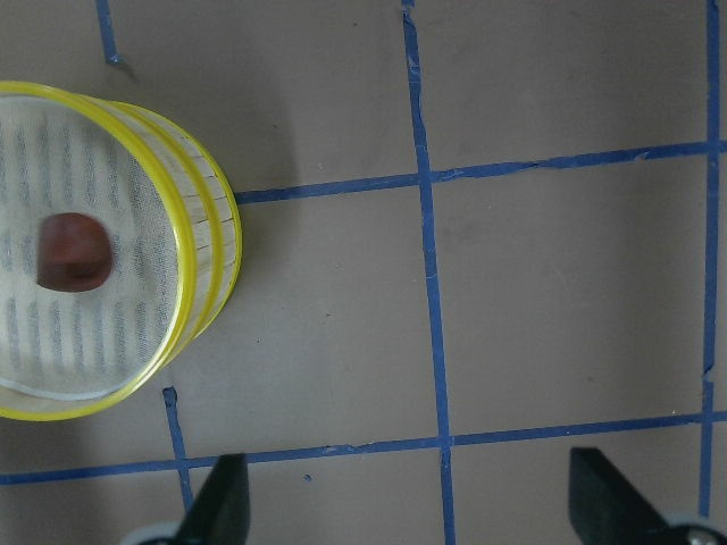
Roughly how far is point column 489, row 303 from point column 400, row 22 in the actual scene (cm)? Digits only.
24.2
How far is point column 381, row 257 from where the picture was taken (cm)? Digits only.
45.3
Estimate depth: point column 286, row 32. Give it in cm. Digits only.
42.1
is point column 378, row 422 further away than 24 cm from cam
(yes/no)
yes
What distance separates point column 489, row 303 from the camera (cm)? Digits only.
45.7
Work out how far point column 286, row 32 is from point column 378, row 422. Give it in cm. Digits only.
34.3
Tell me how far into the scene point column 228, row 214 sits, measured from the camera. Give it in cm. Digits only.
42.2
